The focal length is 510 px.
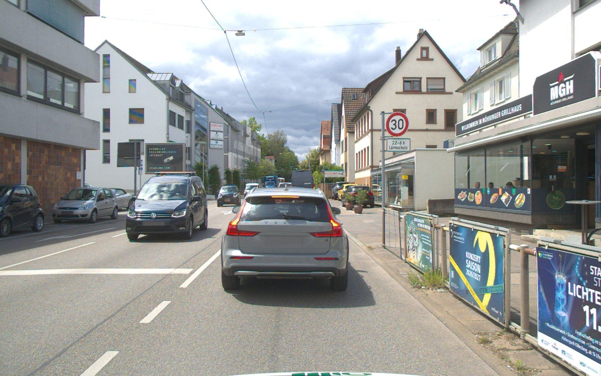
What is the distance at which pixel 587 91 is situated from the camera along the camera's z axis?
37.0ft

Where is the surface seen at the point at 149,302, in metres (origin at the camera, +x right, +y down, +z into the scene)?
(-2.06, 1.48, 6.68)

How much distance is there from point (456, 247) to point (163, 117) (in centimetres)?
5145

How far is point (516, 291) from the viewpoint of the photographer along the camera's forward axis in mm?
5234

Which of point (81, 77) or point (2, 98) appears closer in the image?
point (2, 98)

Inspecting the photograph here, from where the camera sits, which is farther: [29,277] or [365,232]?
[365,232]

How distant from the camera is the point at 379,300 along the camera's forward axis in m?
6.90

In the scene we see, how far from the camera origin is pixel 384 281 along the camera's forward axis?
27.5 feet

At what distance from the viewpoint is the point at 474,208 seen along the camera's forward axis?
1812cm

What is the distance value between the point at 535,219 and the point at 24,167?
2088cm

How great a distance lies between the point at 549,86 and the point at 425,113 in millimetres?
29363

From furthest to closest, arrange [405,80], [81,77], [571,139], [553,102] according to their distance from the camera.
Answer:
[405,80]
[81,77]
[571,139]
[553,102]

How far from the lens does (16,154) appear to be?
72.0ft

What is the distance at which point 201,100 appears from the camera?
65024 millimetres

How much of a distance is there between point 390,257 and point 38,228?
1266 cm

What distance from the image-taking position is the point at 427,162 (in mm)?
26467

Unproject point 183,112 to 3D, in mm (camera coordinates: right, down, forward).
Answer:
(-14630, -8292, 60662)

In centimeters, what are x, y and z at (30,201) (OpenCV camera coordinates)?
(-917, 52, 1689)

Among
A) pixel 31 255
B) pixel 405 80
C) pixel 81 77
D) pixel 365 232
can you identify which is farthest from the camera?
pixel 405 80

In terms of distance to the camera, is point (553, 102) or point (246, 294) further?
point (553, 102)

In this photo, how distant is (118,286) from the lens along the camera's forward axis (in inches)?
300

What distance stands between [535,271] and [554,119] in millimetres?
8914

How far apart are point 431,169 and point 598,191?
51.8ft
